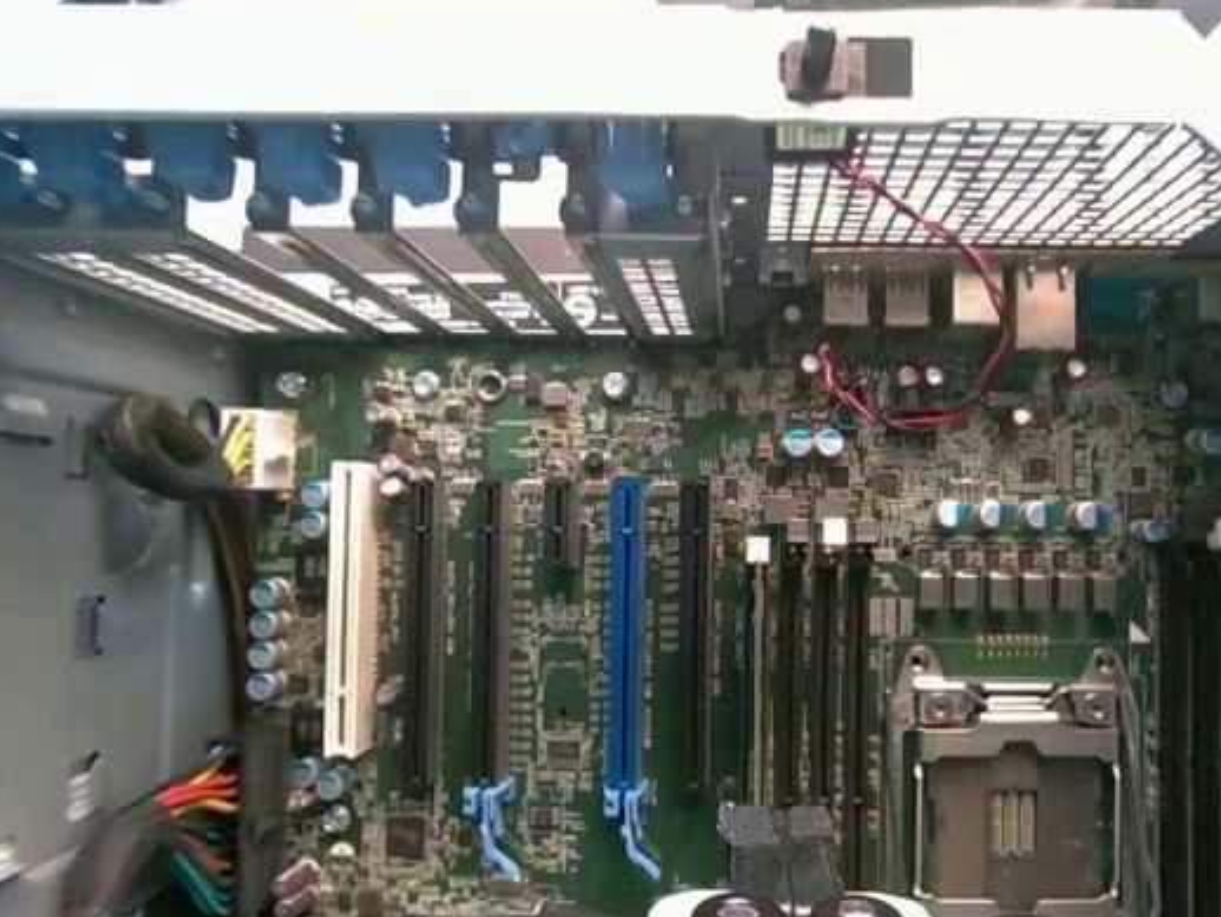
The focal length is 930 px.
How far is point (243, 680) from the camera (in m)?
0.282
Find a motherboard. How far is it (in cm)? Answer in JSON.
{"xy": [597, 597], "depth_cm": 28.4}
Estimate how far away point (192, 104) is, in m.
0.137
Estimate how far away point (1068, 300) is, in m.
0.257
